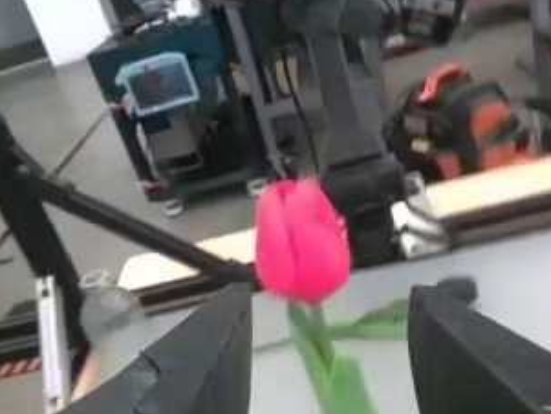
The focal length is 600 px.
> How far does the camera sit from the surface at <17, 30>? Measure in mm. Digits only.
5111
> Camera distance of the surface at <130, 332>? Measure in mm. Digits only.
620
> How far from the surface at <273, 110> is the surface at <50, 294>? Measure in mm. Digits only.
2291
> Is the surface at <213, 143> less than 5000 mm out from the lens? Yes or no?
Yes.
> Estimate depth: the surface at <50, 294>. Measure in mm. Digits only.
669
